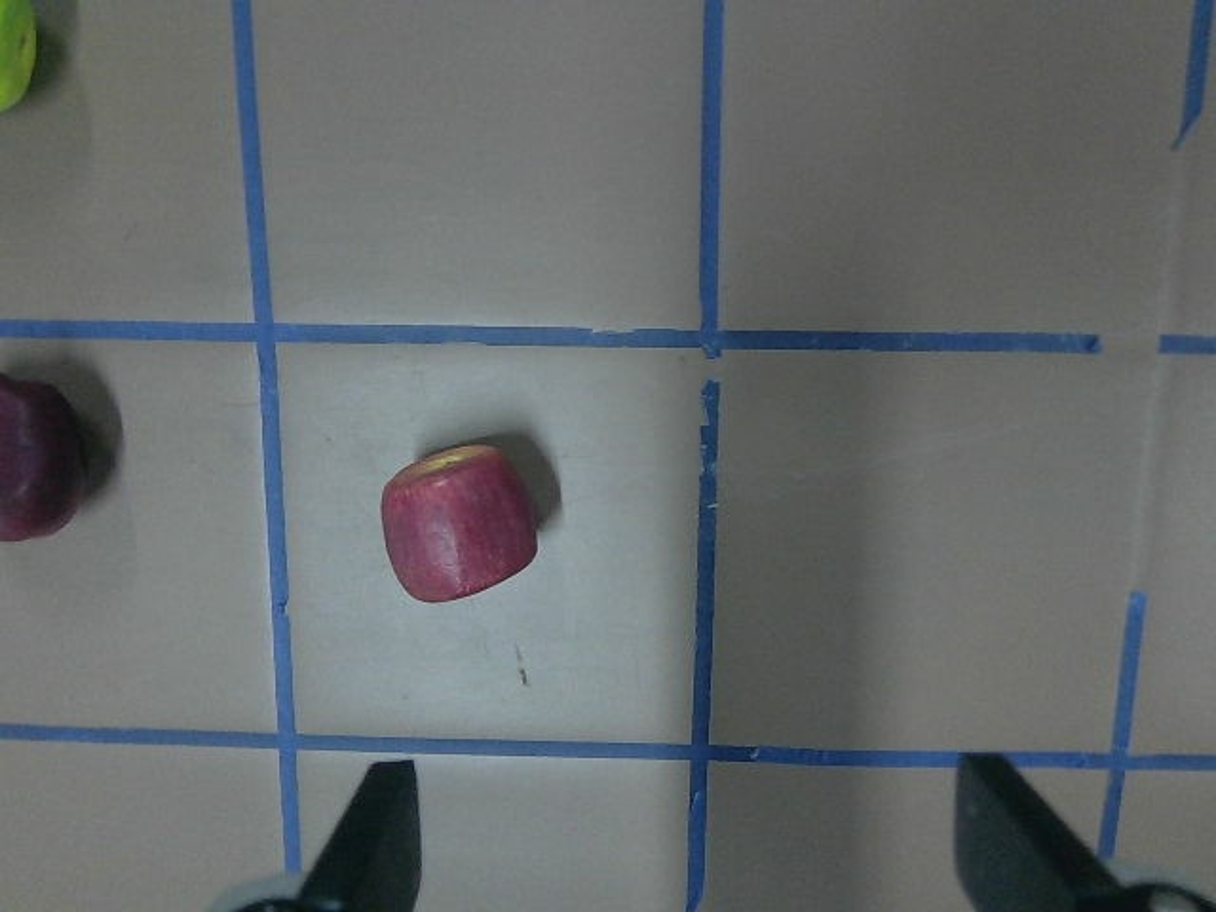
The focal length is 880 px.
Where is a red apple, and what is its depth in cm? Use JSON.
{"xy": [458, 517], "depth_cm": 43.6}
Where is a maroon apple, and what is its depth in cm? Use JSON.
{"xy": [40, 432], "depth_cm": 44.7}
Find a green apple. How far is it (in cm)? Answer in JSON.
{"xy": [19, 37], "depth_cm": 42.2}
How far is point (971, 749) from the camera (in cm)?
50.8
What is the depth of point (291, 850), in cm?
53.1
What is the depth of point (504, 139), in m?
0.453
